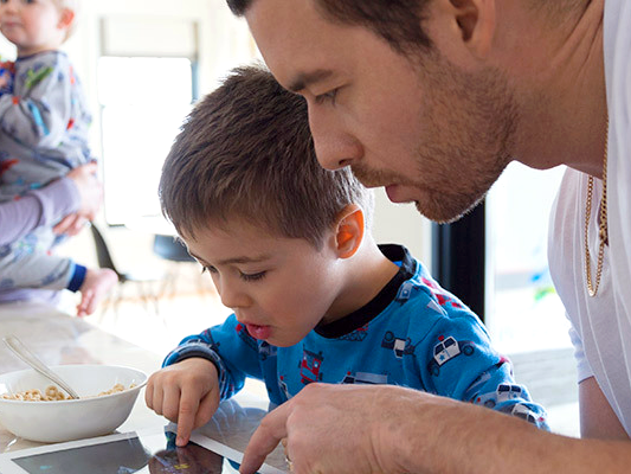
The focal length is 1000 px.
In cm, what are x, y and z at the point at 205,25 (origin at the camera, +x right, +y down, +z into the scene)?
(-95, -182, 862)

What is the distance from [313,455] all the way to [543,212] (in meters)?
2.92

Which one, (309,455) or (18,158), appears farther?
(18,158)

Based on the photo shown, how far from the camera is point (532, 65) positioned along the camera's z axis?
0.86 meters

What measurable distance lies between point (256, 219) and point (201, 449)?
0.97ft

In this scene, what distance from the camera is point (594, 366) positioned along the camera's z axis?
1.11m

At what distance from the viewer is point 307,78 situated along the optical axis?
2.97ft

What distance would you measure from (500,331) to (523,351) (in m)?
0.12

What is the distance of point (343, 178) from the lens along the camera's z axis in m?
1.30

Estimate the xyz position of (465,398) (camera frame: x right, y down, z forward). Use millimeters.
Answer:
(165, 178, 1102)

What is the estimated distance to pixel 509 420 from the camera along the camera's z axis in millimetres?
779

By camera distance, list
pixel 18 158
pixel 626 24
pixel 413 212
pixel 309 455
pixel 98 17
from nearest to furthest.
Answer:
pixel 626 24 → pixel 309 455 → pixel 18 158 → pixel 413 212 → pixel 98 17

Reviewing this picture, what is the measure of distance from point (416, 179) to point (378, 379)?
35 cm

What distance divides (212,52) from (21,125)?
21.9ft

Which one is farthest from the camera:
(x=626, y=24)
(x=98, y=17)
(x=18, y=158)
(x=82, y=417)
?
(x=98, y=17)

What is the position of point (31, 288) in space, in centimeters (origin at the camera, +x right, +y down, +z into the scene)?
(-63, 11, 220)

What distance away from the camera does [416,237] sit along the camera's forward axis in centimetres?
336

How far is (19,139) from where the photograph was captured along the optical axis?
2.16 meters

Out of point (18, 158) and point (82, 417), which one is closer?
point (82, 417)

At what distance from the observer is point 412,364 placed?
120cm

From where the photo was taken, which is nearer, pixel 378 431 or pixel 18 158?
pixel 378 431

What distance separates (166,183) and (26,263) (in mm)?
928

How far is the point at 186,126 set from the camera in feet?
4.41
